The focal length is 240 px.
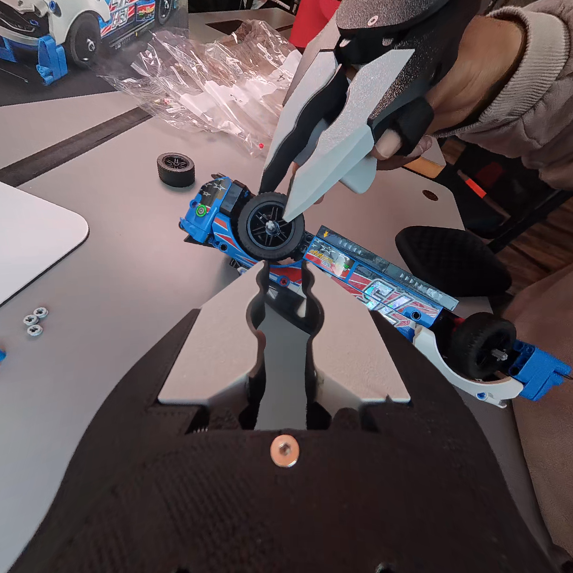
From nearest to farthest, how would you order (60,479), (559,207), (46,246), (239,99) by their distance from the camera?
(60,479) < (46,246) < (239,99) < (559,207)

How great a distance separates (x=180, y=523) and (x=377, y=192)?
19.71 inches

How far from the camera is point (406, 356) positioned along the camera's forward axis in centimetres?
7.6

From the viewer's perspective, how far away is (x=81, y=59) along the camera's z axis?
0.341 metres

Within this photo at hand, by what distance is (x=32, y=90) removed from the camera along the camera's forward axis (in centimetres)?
31.9

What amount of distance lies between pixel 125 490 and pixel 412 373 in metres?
0.073

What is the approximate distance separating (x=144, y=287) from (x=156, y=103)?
34.7 cm

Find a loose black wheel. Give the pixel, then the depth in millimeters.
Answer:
(175, 169), 294 millimeters

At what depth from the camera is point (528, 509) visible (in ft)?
0.661

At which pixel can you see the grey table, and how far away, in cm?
[124,248], 23.9 cm

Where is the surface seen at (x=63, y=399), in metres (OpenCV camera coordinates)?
(-0.149, 0.076, 0.161)

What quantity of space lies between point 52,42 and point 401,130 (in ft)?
1.509

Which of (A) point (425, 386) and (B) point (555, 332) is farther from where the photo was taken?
(B) point (555, 332)

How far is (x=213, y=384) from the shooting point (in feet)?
0.221

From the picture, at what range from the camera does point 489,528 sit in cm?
4.1

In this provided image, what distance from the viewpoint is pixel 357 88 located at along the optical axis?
131 millimetres

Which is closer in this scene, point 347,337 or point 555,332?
point 347,337

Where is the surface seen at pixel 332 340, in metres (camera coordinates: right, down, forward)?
(0.016, 0.018, 0.082)

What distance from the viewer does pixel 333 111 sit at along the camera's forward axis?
162 millimetres
